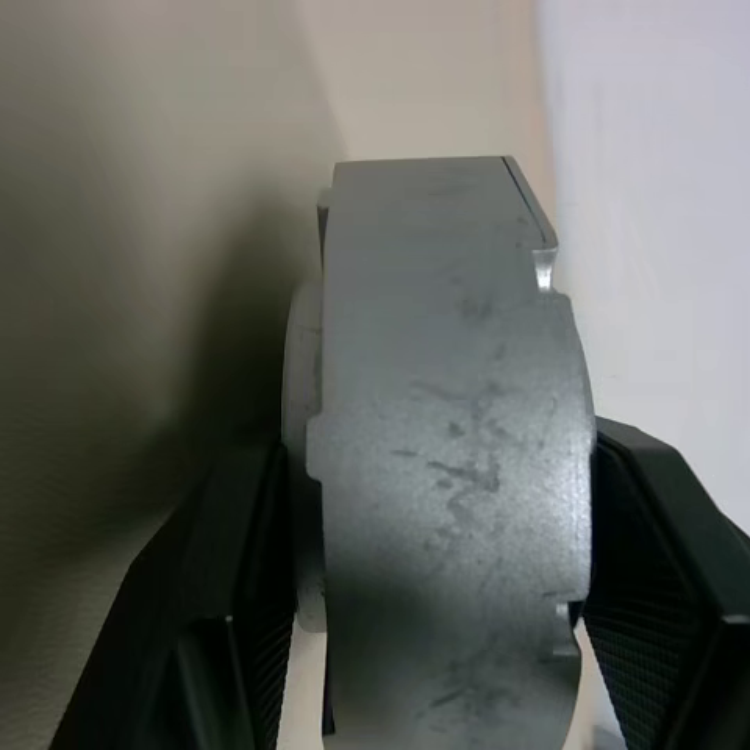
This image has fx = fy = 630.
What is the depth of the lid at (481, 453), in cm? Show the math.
Real span ~ 3.2 cm
Endpoints: (307, 453), (591, 453)
Span in the image = 591 - 307 = 284 px
Distance from the camera = focal length * real span / span in the image = 630 * 3.2 / 284 = 7.1 cm
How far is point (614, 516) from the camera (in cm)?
7.4
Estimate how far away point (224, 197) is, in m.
0.116
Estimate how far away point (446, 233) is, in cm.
8.1
